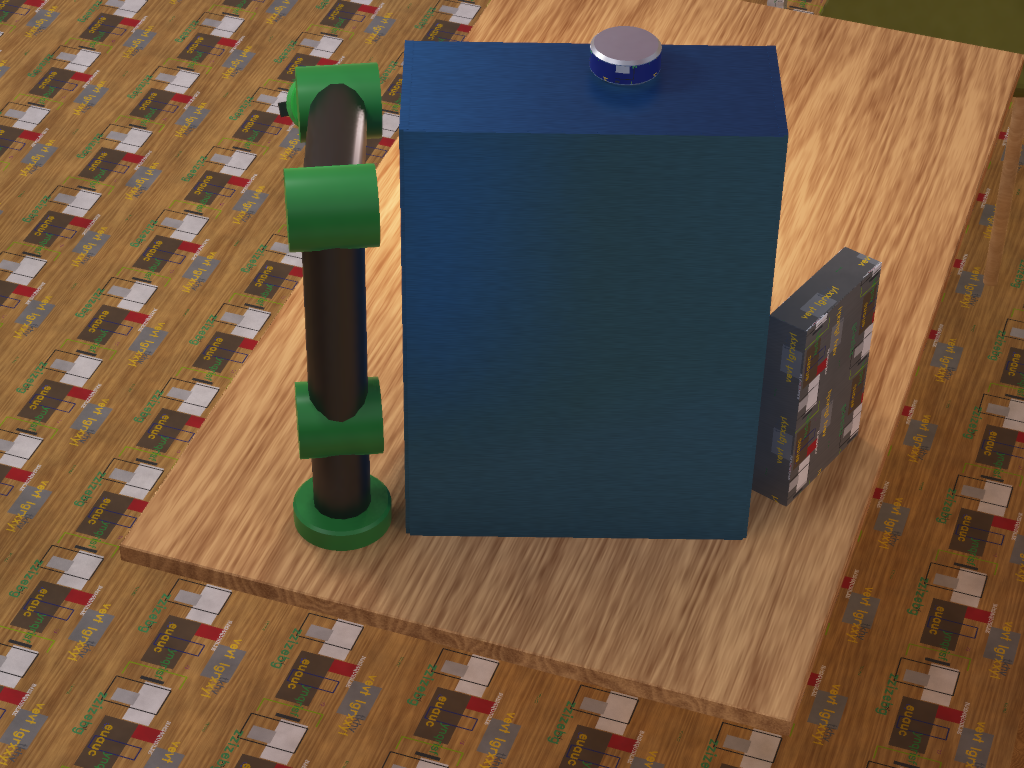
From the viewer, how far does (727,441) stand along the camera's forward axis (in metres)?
3.160

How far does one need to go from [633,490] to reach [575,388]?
189 mm

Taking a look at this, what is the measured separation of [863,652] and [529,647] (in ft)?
3.522

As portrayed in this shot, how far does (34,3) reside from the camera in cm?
552.1

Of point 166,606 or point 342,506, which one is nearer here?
point 342,506

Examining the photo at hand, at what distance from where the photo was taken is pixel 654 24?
13.932 ft

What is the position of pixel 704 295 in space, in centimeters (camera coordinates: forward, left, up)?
(300.9, -23.3, 10.7)

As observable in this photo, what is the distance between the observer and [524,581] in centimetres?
320.6

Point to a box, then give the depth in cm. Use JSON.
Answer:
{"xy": [815, 375], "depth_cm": 321.2}

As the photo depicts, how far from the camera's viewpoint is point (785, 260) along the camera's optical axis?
374.0cm

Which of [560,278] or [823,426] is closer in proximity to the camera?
[560,278]

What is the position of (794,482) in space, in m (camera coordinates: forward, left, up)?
(3.308, -0.376, -0.131)

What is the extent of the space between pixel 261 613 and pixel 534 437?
1.068m

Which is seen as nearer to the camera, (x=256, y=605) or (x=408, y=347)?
(x=408, y=347)

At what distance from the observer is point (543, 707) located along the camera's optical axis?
12.894 feet

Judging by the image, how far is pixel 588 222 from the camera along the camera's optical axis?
293.9cm

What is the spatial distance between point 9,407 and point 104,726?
2.650ft

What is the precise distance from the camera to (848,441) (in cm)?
341.4
